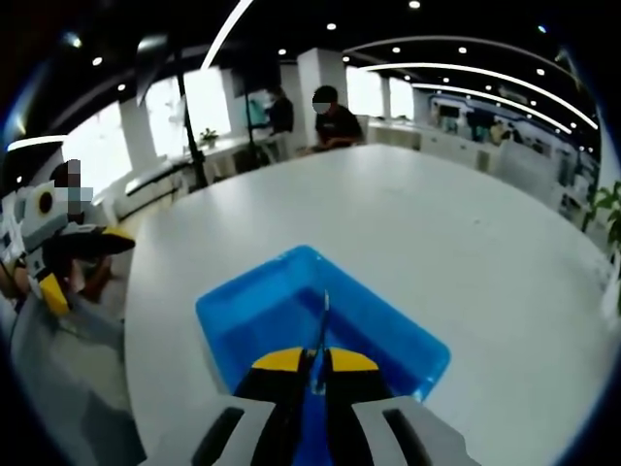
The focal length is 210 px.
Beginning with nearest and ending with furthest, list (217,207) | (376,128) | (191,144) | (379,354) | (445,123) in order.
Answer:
1. (379,354)
2. (217,207)
3. (191,144)
4. (376,128)
5. (445,123)

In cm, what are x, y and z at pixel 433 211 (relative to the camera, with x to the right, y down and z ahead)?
(24.1, -7.3, 36.1)

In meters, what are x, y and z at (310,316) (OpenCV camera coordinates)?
(-0.003, 0.069, 0.199)

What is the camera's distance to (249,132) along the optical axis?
1.53 metres

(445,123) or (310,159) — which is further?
(445,123)

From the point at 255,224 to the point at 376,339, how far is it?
290 millimetres

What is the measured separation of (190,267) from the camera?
0.924 feet

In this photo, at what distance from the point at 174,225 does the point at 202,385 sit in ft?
1.32

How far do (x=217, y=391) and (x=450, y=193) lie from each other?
0.59 meters

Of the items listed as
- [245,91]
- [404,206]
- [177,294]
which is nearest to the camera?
[177,294]

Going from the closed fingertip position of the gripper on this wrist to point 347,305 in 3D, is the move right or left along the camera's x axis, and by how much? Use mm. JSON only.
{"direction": "right", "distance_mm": 27}

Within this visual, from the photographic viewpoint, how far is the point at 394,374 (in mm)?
138

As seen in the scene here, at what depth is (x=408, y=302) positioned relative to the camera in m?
0.20

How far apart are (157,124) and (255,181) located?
3816 mm

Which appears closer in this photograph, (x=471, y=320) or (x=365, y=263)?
(x=471, y=320)

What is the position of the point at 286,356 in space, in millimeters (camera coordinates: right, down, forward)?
(-13, 54, 92)

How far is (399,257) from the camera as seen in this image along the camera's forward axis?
0.861 feet

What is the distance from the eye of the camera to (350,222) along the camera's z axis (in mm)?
344

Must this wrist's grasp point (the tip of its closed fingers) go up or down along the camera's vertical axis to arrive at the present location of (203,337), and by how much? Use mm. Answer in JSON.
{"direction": "down", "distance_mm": 35}

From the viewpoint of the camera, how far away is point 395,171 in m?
0.58

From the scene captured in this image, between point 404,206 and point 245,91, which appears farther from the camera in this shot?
point 245,91

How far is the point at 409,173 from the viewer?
0.56 m

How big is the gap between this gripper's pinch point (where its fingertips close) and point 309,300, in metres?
0.09

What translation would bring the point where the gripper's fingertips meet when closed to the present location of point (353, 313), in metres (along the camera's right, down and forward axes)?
(0.032, -0.004, 0.049)

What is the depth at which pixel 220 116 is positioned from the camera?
3056mm

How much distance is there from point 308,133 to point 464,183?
3715 millimetres

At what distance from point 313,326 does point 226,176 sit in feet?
9.22
